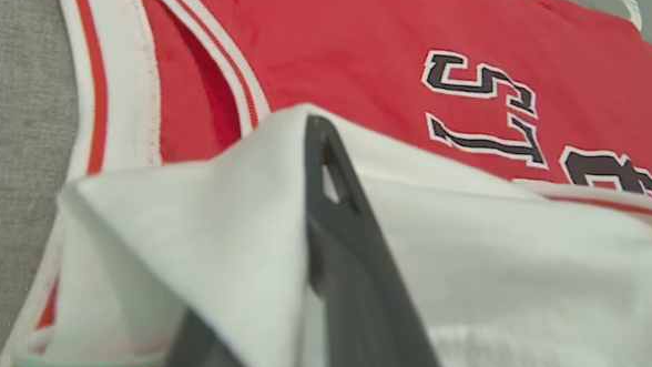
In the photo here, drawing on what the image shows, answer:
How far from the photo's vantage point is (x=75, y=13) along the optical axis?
14.7cm

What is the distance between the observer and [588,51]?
32.2cm

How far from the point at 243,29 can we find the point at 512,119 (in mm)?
123

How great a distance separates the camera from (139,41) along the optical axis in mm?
151

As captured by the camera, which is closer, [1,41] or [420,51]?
[1,41]

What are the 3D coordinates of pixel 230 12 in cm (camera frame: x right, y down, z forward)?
(-3.3, -5.8, 17.8)

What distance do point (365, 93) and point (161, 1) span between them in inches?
3.05

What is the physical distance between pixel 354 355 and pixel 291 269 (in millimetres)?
15

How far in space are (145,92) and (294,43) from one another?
0.205 feet

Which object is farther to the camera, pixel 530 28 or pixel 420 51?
pixel 530 28

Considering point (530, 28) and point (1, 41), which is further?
point (530, 28)

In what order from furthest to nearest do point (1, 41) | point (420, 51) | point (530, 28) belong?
point (530, 28) > point (420, 51) > point (1, 41)

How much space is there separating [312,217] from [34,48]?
10.7 cm

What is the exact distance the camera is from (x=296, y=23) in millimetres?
193

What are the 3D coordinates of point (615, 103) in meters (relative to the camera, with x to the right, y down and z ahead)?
(0.158, -0.044, 0.305)

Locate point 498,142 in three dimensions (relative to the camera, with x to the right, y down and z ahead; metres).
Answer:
(0.068, -0.017, 0.220)

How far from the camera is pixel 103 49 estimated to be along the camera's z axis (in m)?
0.146

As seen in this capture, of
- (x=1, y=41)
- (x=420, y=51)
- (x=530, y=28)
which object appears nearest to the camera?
(x=1, y=41)

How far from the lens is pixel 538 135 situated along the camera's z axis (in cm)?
24.3

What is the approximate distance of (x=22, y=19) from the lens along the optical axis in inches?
5.61

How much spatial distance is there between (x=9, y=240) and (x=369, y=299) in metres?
0.090

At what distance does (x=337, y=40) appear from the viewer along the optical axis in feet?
0.655

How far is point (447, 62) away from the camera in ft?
0.760
